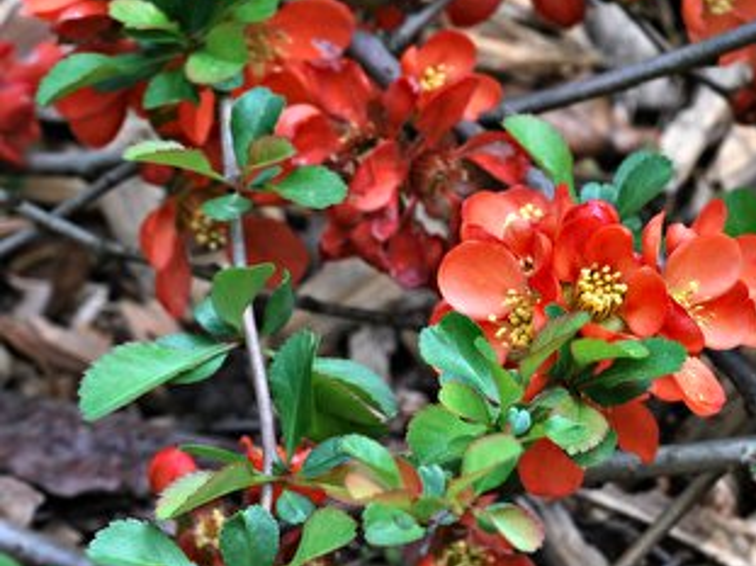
From end to end, how long is the green leaf located at 142,370?
roughly 39 mm
From this vantage point, how far off is the thin stick located at 256,370?
roughly 636 mm
From where this photo was taken, how far away is the green leaf located at 142,370?
roughly 616 mm
